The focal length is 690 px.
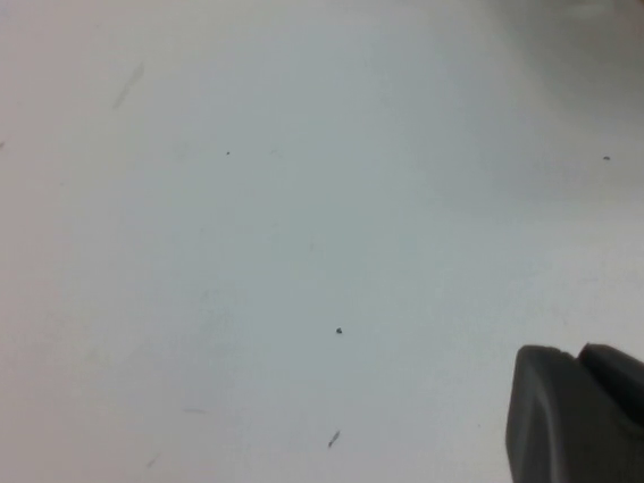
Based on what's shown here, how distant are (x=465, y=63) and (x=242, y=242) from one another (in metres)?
0.202

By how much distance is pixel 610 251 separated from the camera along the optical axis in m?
0.307

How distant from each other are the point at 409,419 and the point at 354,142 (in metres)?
0.186

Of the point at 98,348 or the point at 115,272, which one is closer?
the point at 98,348

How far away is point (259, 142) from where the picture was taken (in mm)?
405

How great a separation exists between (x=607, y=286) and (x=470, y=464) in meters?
0.104

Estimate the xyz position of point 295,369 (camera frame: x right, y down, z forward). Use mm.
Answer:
(-11, 52, 278)

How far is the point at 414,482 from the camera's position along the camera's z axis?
23.6 cm

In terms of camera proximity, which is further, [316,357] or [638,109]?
[638,109]

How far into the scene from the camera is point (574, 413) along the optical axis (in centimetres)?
8.7

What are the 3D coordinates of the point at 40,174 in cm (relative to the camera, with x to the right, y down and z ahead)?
(-16.7, -4.0, 40.7)

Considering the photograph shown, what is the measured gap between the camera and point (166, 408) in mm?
270

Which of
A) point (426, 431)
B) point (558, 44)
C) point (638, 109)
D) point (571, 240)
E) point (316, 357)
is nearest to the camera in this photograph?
point (426, 431)

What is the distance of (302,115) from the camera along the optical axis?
0.422 m

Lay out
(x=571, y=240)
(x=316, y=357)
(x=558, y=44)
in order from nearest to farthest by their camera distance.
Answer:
1. (x=316, y=357)
2. (x=571, y=240)
3. (x=558, y=44)

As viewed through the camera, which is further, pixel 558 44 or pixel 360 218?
pixel 558 44

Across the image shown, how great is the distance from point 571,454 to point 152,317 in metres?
0.255

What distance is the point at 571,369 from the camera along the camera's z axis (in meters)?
0.100

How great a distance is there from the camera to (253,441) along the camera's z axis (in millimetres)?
255

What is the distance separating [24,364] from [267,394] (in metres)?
0.111

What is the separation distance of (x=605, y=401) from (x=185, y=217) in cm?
29.2

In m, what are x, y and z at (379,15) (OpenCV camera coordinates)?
(0.042, -0.165, 0.510)

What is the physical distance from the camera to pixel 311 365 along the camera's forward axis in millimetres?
278
